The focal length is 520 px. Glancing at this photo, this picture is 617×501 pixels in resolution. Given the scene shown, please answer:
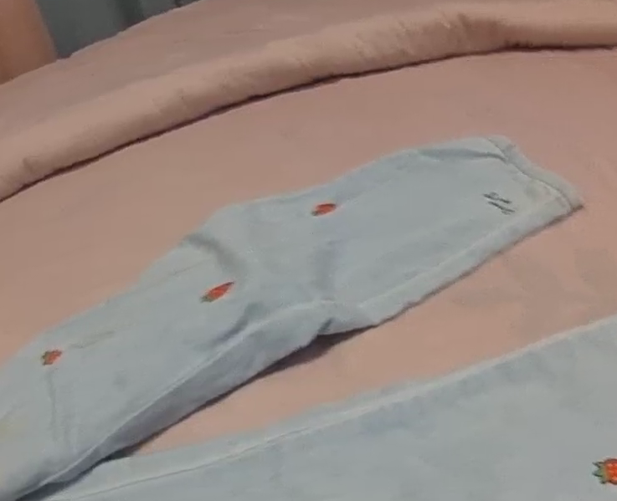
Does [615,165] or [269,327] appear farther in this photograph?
[615,165]

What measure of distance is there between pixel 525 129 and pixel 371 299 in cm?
24.1

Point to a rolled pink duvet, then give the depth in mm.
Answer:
[327,57], 606 mm

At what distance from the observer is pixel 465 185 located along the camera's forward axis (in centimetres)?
33.9

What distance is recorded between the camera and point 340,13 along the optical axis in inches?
26.24

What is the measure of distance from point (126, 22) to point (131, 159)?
2.963 ft

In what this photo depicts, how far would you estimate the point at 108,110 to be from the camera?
615 millimetres

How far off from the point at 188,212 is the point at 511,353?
0.254 m

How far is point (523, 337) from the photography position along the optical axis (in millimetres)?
242

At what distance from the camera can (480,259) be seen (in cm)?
29.2

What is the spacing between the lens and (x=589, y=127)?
0.401m

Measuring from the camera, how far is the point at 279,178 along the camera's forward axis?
1.311 ft

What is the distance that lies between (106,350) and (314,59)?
457 millimetres

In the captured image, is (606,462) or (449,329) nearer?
(606,462)

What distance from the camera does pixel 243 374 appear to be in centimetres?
25.3

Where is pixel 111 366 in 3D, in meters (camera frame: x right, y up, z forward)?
(-0.102, -0.055, 0.253)

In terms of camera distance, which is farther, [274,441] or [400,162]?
[400,162]

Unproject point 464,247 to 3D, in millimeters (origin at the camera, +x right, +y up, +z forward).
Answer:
(90, 4, 299)
